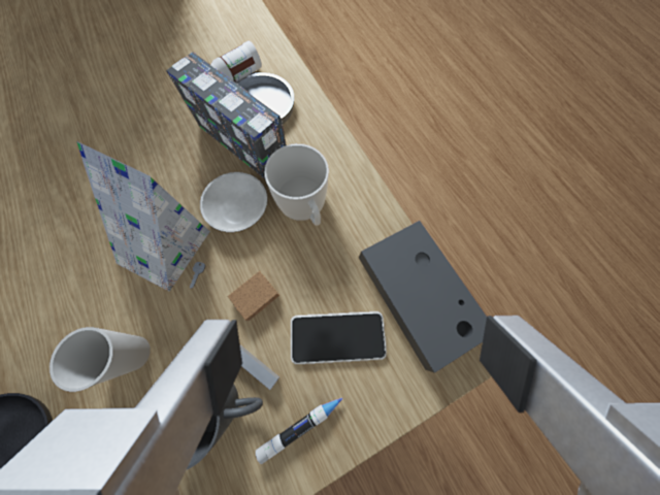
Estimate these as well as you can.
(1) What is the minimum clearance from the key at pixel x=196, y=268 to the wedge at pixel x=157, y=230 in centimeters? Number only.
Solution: 1.2
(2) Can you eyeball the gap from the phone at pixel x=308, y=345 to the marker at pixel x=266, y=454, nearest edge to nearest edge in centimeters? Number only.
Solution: 4.9
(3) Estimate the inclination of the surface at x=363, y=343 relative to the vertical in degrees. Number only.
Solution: 90
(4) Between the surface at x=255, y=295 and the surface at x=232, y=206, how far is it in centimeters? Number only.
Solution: 17.5
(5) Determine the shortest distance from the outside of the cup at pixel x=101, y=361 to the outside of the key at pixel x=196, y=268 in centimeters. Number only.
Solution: 9.7
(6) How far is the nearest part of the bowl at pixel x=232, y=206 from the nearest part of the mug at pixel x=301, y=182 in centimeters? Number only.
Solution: 1.2
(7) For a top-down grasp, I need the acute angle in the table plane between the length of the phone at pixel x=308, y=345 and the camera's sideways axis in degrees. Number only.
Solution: 3
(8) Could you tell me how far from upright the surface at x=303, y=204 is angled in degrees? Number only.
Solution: 2
